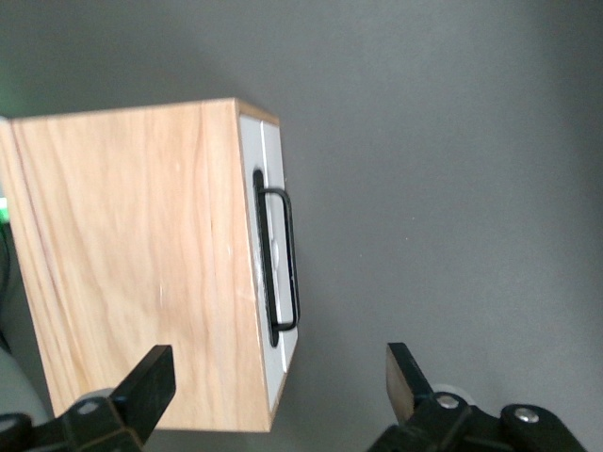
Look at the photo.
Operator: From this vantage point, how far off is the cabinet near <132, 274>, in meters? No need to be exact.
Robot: 0.37 m
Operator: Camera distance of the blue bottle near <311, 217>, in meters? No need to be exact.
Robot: blue bottle not found
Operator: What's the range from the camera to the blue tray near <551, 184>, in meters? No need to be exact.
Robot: can't see any blue tray
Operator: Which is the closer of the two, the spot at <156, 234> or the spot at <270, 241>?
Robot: the spot at <156, 234>
